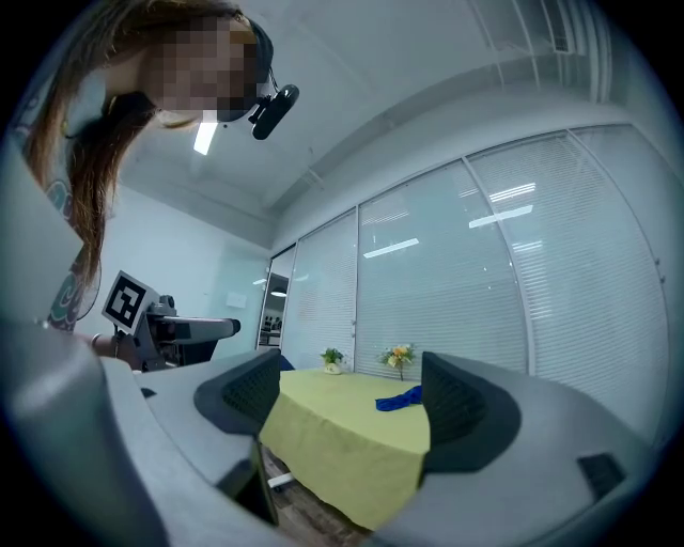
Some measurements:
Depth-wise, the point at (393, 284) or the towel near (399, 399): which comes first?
That would be the towel near (399, 399).
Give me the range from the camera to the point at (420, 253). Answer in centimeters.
102.9 centimeters, roughly.
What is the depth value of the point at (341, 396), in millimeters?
I'd estimate 594 millimeters.
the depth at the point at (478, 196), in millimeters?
The depth is 841 millimeters.
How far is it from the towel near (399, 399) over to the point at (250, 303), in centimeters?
256.6 centimeters
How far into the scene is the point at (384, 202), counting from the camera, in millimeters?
That's 1395 millimeters.
